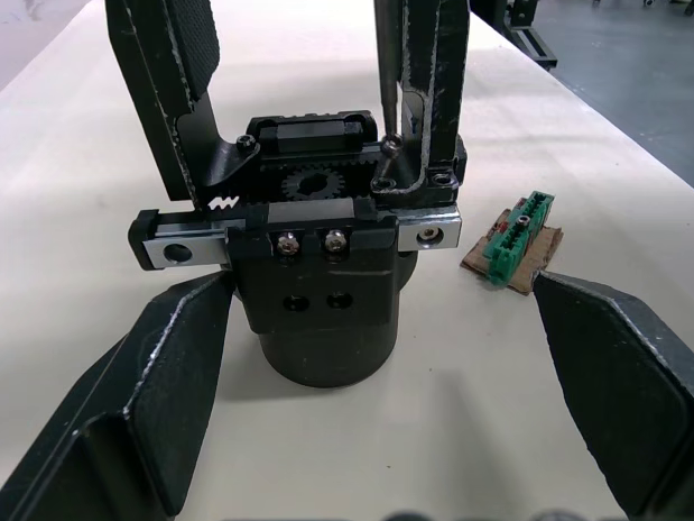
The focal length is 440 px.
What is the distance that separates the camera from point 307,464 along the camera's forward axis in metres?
0.118

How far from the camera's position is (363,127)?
0.121 meters

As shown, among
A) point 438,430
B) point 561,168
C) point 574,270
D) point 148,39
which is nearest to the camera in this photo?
point 148,39

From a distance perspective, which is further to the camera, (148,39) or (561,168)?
(561,168)

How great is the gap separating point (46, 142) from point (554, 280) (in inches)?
11.71

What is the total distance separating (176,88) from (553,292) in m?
0.087

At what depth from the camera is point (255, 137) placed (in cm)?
11.9

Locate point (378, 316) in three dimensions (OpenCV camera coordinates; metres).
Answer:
(0.007, 0.012, 0.098)

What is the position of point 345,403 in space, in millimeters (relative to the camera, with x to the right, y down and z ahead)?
(-1, 42, 131)

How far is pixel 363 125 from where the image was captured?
12.1cm

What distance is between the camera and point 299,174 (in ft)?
0.375

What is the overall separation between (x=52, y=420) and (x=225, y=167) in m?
0.067

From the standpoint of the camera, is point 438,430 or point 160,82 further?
point 438,430

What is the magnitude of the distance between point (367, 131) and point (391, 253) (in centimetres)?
4.9

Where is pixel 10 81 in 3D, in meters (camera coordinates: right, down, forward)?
(-0.271, -0.144, 0.350)

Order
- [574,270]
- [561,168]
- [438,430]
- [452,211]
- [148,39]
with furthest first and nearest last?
1. [561,168]
2. [574,270]
3. [438,430]
4. [452,211]
5. [148,39]

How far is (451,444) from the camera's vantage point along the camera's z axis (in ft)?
0.394

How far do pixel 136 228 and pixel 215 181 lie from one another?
0.068ft

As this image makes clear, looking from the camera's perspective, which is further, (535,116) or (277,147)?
(535,116)

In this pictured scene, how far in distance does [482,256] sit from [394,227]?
9.8cm

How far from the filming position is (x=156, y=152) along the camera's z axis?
9.3 cm

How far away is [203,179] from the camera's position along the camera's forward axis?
10.2 centimetres

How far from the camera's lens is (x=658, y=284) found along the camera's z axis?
161mm
